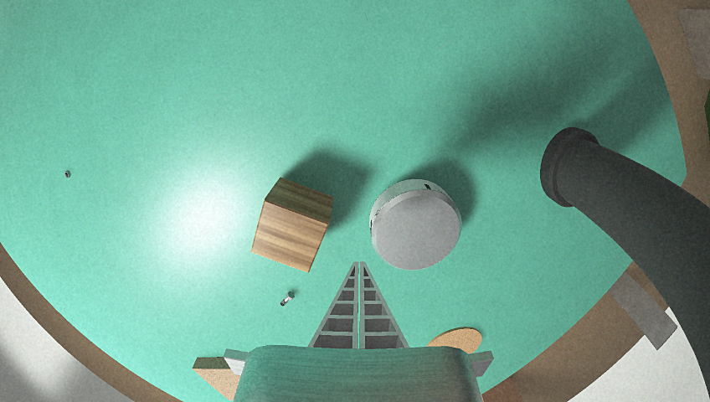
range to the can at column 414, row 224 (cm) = 23
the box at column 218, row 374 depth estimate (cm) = 36
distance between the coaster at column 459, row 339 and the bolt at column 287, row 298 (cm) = 25
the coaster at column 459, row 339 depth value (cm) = 35
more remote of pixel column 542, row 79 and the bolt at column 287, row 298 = bolt at column 287, row 298
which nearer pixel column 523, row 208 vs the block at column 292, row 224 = block at column 292, row 224
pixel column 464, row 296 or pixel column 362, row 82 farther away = pixel column 464, row 296
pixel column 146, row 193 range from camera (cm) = 26
